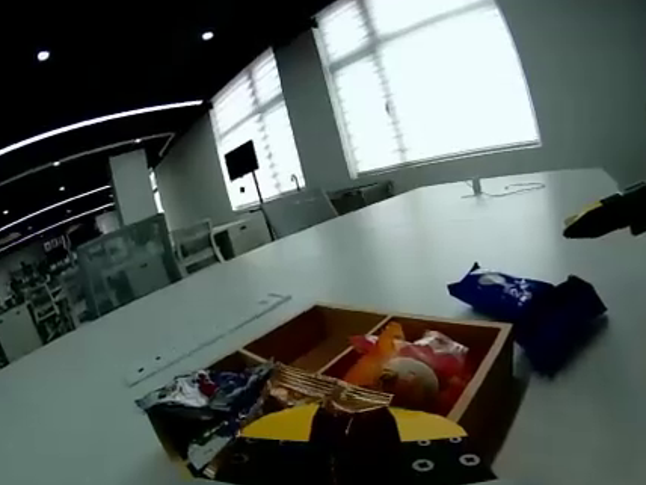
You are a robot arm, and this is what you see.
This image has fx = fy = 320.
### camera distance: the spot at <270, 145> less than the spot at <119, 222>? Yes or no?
Yes.

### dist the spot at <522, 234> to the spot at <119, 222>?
Roughly 5.78 m.

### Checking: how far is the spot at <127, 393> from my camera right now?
Roughly 0.31 m.

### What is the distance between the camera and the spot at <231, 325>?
Roughly 0.45 m.

